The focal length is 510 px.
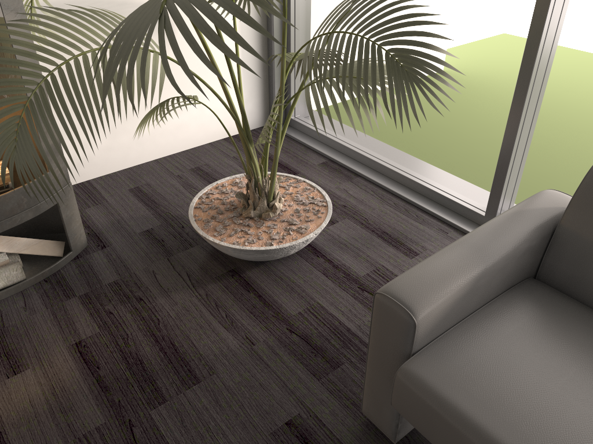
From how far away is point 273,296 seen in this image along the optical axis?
2.03 metres

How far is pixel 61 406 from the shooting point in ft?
5.27

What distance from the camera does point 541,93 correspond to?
2096mm

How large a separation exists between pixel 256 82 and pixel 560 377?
2.50m

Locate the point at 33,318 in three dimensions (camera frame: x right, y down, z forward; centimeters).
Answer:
(-98, 44, 192)

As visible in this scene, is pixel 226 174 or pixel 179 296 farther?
pixel 226 174

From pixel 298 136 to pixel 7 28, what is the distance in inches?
71.9

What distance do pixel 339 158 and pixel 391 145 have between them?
0.41 metres

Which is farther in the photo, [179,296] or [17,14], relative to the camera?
[179,296]

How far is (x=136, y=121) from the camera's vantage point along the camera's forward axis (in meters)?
2.84

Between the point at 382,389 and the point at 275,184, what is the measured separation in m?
1.03

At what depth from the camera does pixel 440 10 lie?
4.06m

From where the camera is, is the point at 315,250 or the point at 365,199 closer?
the point at 315,250

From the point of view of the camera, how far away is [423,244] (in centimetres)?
232

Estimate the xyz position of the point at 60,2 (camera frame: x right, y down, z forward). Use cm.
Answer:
(-108, -92, 235)

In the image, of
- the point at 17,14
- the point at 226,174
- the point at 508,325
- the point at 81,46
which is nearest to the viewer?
the point at 508,325

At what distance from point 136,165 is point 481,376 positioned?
2294mm

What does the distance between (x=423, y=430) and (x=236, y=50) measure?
152 cm

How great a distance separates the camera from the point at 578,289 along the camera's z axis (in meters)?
1.48

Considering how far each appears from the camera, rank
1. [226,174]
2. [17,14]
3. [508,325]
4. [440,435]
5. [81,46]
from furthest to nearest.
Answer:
[226,174] > [81,46] > [17,14] > [508,325] > [440,435]

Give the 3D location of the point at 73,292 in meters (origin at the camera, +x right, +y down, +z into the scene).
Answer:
(-0.89, 0.36, 2.04)

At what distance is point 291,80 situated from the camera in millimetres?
3208

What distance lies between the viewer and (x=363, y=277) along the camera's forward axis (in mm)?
2123
